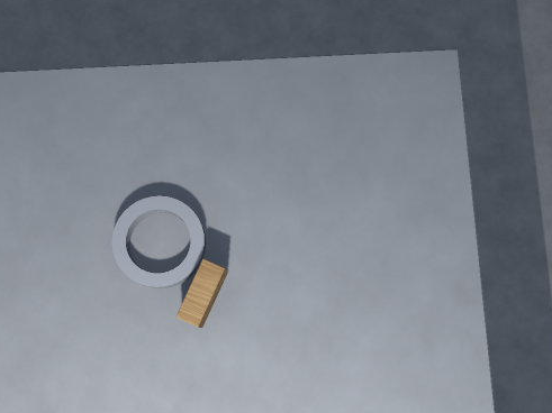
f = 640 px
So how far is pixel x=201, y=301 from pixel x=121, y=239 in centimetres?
12.6
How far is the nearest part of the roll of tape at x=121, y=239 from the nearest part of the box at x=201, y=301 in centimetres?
0.7
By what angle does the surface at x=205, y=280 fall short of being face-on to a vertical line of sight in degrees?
0
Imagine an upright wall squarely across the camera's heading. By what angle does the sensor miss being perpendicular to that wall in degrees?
12
